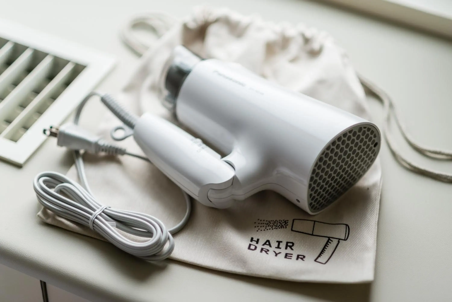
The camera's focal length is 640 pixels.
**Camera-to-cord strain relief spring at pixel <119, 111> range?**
roughly 54.9 cm

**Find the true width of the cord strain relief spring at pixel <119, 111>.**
roughly 0.9 cm

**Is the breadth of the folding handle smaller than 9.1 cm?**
yes

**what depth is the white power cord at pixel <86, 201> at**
roughly 48.9 cm

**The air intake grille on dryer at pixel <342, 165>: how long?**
roughly 7.9 cm

